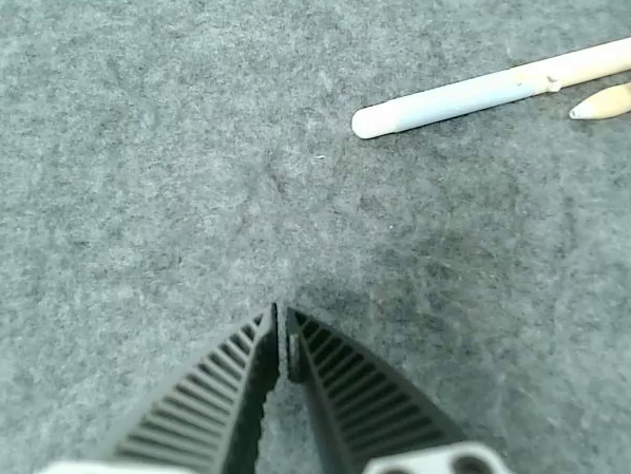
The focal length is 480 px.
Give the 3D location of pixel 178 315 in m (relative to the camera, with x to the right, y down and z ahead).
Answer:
(-0.046, 0.026, 0.159)

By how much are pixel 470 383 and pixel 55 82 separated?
19.1 cm

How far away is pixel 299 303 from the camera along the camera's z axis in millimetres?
161

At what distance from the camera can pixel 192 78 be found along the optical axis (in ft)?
0.630

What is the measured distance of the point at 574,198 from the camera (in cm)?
17.5

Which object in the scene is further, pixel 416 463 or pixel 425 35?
pixel 425 35

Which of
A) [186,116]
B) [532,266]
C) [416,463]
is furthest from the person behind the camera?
[186,116]

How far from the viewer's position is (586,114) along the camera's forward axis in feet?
0.599

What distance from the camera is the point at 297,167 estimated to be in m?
0.179

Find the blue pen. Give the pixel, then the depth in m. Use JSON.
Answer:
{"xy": [508, 84], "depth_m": 0.185}

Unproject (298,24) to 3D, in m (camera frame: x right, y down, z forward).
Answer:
(-0.007, -0.089, 0.202)

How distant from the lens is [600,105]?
181mm

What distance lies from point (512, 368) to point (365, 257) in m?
0.060

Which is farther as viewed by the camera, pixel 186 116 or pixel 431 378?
pixel 186 116

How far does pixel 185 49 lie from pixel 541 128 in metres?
0.146

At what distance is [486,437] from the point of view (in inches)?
5.80

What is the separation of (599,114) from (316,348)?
0.482 ft

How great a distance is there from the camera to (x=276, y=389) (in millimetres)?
151
